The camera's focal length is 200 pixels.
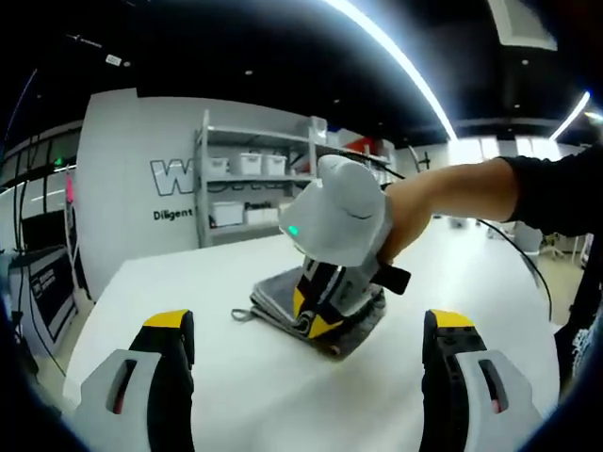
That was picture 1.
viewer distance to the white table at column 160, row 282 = 43.7 centimetres.
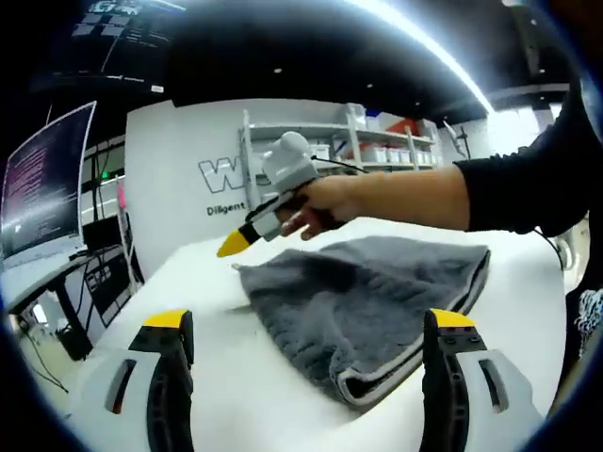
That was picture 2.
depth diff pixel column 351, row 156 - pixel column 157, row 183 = 135.9 centimetres.
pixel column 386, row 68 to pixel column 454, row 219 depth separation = 200.7 centimetres.
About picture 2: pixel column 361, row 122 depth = 278.3 centimetres.
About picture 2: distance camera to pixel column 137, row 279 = 179.6 centimetres.
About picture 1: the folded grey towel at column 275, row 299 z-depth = 28.5 centimetres.
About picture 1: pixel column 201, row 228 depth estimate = 224.5 centimetres.
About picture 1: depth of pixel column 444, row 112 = 271.3 centimetres.
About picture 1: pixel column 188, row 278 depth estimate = 48.8 centimetres.
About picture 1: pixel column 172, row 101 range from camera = 188.1 centimetres.
